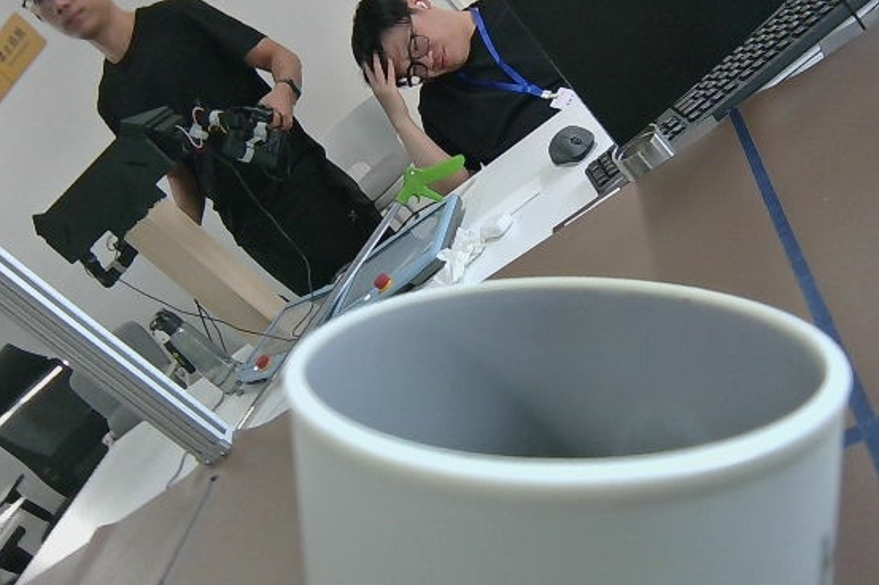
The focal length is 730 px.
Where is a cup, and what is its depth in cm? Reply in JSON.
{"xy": [544, 447], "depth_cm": 15.7}
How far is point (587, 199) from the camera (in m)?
1.06
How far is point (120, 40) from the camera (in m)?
1.94
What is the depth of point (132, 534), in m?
1.06
